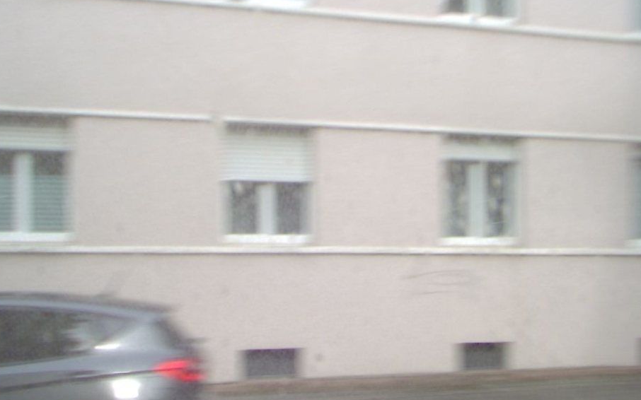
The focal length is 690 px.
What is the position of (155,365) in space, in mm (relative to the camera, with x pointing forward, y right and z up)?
(4576, -1121, -1075)

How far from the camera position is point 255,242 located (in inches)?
358

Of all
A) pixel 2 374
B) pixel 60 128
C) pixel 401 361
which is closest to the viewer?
pixel 2 374

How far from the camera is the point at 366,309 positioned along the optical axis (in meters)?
9.18

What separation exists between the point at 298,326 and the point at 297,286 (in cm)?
50

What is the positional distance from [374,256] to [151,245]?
9.60ft

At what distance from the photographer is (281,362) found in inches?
355

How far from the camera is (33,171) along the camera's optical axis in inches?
347

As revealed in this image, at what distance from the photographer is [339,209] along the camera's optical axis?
9273mm

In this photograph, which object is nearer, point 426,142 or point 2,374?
point 2,374

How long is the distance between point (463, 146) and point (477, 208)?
86cm

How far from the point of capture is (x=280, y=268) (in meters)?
8.94

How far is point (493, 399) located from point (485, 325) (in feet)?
4.71

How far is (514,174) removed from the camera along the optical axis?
10194mm

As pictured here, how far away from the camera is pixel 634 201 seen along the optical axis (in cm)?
1054

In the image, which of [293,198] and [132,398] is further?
[293,198]

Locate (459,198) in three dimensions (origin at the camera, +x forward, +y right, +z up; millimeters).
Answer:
(10452, 2051, 14)

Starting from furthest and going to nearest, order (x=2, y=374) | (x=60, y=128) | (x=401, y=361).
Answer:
(x=401, y=361) → (x=60, y=128) → (x=2, y=374)

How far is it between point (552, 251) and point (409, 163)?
2.46 m

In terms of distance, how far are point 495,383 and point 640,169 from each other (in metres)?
4.00

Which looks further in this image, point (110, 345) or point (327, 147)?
point (327, 147)

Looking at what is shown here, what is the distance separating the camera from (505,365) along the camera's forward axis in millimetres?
9792

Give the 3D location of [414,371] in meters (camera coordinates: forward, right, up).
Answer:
(9.28, 1.28, -2.23)
